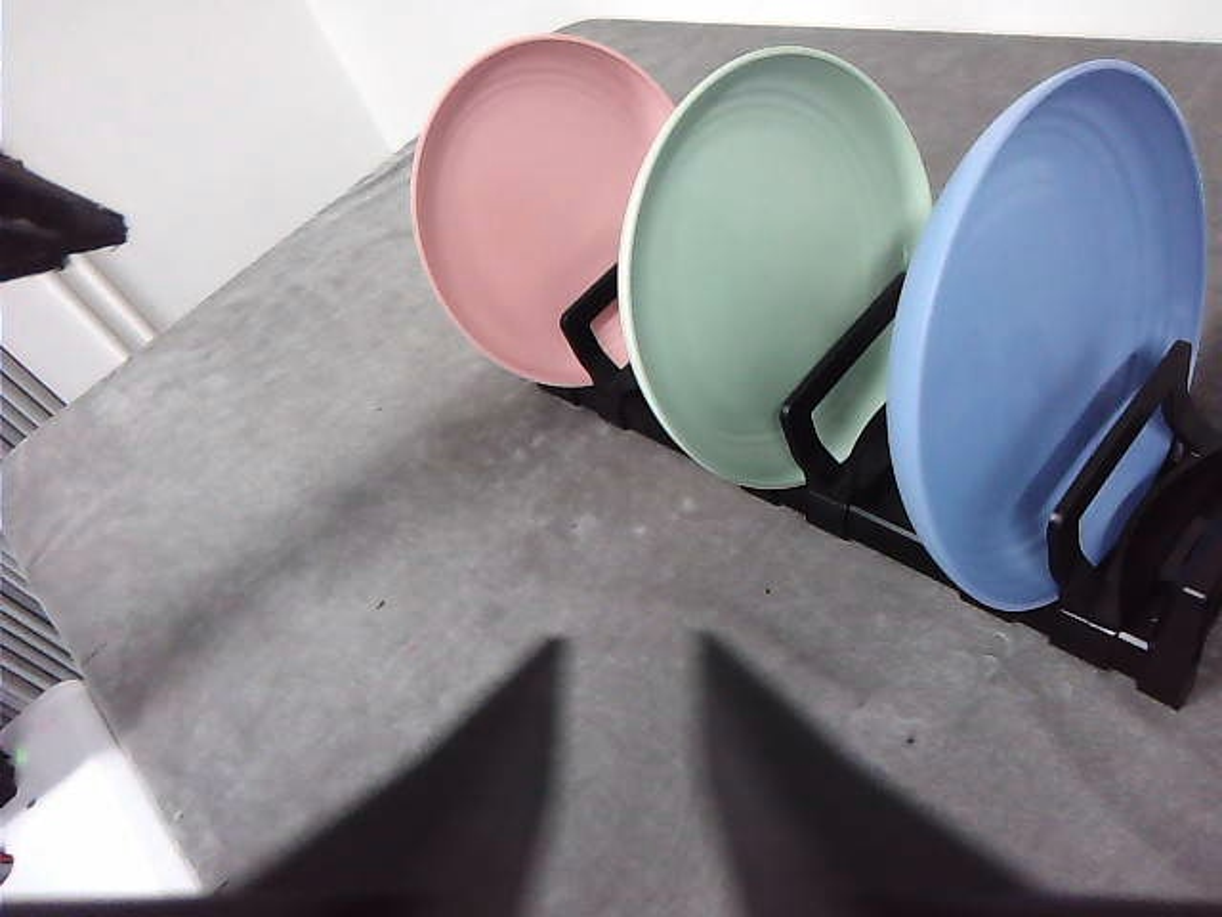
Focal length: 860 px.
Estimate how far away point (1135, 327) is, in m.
0.369
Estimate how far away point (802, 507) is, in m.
0.436
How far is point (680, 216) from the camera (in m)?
0.380
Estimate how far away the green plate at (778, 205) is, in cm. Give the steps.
Actual size ≈ 18.8 cm
Edge pixels: (670, 434), (846, 63)
Size in pixels = √((846 - 670)² + (434 - 63)²) = 411 px
Distance = focal length · actual size / size in pixels = 860 · 18.8 / 411 = 39.3 cm
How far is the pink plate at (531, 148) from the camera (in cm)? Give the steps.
Actual size ≈ 18.6 cm
Edge pixels: (478, 347), (571, 40)
Size in pixels = √((571 - 478)² + (347 - 40)²) = 321 px
Distance = focal length · actual size / size in pixels = 860 · 18.6 / 321 = 49.8 cm
